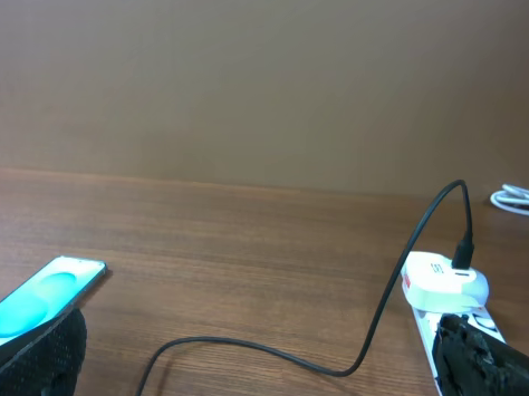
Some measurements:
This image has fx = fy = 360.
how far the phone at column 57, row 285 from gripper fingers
35.8 centimeters
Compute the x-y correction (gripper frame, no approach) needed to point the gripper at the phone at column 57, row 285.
left: 21.5 centimeters, down: 16.8 centimeters
